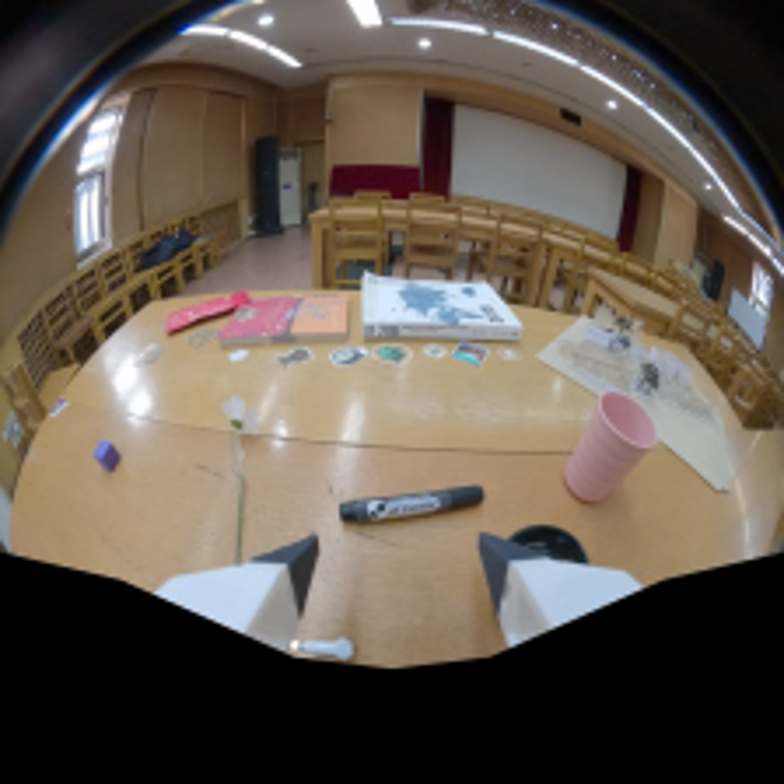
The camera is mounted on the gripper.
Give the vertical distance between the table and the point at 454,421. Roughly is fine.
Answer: roughly 0 millimeters
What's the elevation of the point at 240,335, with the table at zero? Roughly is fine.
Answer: roughly 18 millimeters
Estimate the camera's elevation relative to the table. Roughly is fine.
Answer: roughly 258 millimeters
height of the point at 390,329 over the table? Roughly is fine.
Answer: roughly 19 millimeters
